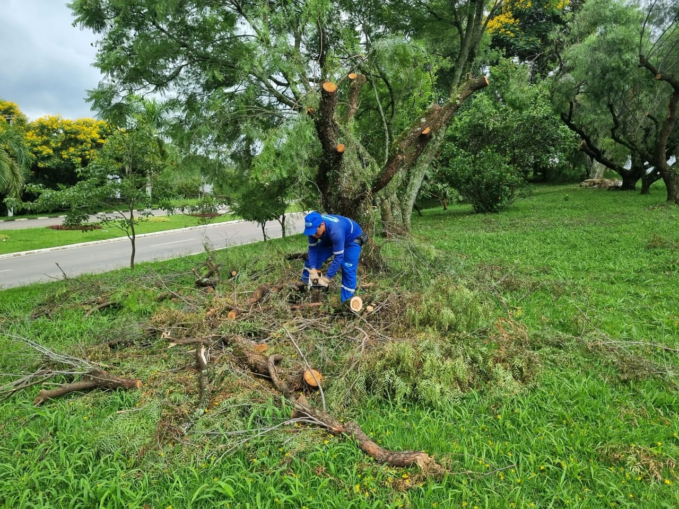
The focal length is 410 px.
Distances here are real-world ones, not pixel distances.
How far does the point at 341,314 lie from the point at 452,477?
7.68 ft

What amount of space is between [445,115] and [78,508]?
544 cm

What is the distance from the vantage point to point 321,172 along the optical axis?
5453mm

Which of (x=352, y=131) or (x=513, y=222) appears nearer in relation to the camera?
(x=352, y=131)

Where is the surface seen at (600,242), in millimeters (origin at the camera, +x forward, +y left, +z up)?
(7855, -4997, 239)

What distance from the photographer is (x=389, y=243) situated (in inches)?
233

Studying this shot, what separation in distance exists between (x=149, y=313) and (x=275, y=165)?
7.77 ft

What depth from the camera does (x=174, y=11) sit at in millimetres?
8219

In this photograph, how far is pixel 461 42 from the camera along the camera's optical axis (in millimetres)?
10328

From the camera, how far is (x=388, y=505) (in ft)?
7.02

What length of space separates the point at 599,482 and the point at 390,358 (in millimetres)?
1520

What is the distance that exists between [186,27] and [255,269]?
635 cm

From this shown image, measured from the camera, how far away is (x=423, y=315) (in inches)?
159

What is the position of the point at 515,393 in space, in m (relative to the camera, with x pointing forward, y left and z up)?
(3.10, -1.33, -1.05)

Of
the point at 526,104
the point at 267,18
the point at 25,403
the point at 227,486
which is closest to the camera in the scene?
the point at 227,486

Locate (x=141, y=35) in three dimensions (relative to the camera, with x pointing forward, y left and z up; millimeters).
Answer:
(8500, 4109, 4538)

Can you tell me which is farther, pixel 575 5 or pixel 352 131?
pixel 575 5

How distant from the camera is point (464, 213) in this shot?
14.2 m

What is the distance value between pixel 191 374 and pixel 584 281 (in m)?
5.16

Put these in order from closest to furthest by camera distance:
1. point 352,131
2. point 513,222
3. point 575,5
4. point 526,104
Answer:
point 352,131
point 513,222
point 526,104
point 575,5

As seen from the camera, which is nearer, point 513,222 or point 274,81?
point 274,81

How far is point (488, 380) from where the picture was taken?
10.9 feet

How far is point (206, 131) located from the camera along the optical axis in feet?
20.1
